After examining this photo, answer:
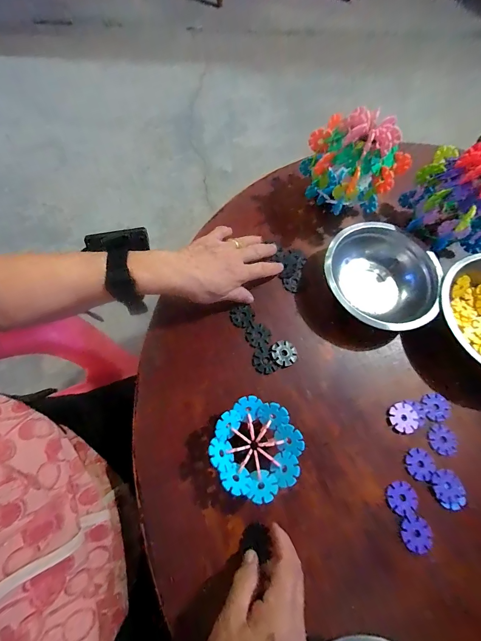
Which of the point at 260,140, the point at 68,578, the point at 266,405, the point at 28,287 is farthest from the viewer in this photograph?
the point at 260,140

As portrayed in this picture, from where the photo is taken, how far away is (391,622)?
31.9 centimetres

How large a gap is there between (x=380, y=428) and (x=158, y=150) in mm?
1242

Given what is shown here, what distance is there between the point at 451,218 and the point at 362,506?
0.34m

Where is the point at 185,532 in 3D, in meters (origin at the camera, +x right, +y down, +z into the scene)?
(-0.057, 0.210, 0.321)

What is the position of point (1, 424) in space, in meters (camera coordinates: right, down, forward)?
(-0.181, 0.077, 0.226)

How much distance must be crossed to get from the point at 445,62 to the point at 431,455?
5.454 ft

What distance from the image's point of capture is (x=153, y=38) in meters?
1.43

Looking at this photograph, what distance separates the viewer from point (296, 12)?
56.95 inches

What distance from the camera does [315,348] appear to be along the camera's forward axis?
0.40 meters

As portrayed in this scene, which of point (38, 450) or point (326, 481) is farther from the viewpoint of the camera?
point (326, 481)

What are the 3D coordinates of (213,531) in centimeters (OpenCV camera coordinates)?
(-2.9, 21.0, 32.4)

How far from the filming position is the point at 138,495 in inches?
12.83

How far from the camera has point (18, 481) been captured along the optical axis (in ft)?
0.68

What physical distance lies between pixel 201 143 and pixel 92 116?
44.9 cm

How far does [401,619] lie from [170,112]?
1532mm

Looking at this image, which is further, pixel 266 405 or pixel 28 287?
pixel 266 405

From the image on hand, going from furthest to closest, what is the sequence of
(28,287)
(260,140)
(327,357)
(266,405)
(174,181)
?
(260,140) > (174,181) > (327,357) > (266,405) > (28,287)

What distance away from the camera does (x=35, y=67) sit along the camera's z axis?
1.11 m

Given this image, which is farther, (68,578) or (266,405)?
(266,405)

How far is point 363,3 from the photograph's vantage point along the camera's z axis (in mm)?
1376

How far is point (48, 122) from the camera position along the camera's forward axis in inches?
44.29

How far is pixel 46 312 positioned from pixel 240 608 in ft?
1.01
